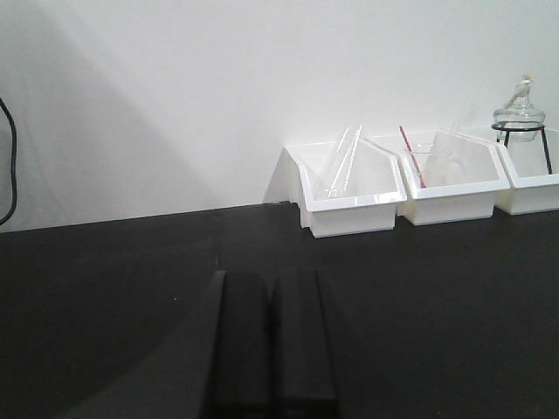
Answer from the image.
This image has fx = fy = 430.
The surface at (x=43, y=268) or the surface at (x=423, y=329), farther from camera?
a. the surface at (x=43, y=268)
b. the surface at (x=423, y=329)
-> a
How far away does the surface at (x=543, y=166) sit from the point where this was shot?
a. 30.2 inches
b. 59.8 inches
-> a
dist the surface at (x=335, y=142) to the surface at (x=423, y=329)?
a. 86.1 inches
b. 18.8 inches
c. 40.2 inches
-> b
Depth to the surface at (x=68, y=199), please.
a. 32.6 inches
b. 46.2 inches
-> a
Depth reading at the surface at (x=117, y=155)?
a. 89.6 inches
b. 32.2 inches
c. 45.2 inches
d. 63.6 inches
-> b
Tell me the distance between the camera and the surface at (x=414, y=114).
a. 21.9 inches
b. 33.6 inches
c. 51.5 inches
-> b
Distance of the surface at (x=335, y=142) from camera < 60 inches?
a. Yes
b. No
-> a
